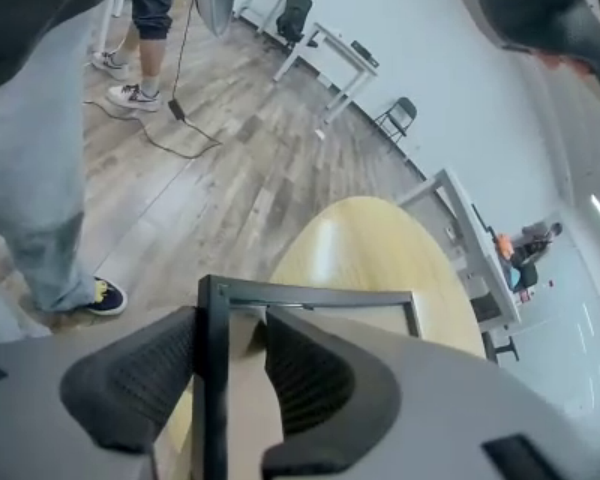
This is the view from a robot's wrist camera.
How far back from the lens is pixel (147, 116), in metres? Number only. 0.904
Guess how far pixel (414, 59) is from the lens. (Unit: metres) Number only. 2.926
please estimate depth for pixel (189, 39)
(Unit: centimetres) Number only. 145.6
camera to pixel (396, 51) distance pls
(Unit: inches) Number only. 113.4
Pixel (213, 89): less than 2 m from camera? Yes.
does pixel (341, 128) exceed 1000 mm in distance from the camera Yes.
